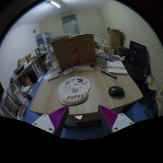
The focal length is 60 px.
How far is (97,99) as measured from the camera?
33.9 centimetres

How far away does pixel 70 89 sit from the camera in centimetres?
42.8

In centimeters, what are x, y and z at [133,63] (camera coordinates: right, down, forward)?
(112.4, -39.0, 100.2)

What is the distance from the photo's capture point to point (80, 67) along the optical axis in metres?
0.649

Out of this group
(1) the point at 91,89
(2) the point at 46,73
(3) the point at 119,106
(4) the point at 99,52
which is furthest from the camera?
(2) the point at 46,73

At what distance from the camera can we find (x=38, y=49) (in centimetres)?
202.1

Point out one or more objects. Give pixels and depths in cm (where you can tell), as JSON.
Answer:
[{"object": "wooden round table", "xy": [50, 99], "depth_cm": 39.3}, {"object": "large cardboard box", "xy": [74, 50], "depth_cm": 58.1}, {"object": "black mouse", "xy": [115, 91], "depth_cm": 31.0}, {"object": "pen", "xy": [109, 74], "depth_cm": 46.1}, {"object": "black office chair", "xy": [137, 56]}]

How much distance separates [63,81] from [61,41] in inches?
14.86

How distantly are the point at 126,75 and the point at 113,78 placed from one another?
0.128 metres

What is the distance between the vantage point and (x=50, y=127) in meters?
0.061

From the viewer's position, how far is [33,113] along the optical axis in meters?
1.010

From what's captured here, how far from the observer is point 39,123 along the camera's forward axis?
0.206 ft

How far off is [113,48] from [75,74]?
2023 millimetres

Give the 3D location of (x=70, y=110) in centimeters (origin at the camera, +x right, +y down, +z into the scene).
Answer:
(-5.6, 15.2, 31.1)

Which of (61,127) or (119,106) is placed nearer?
(61,127)

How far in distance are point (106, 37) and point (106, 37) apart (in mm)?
47

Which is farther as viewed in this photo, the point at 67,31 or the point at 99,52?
the point at 67,31

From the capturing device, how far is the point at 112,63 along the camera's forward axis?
1.884 ft
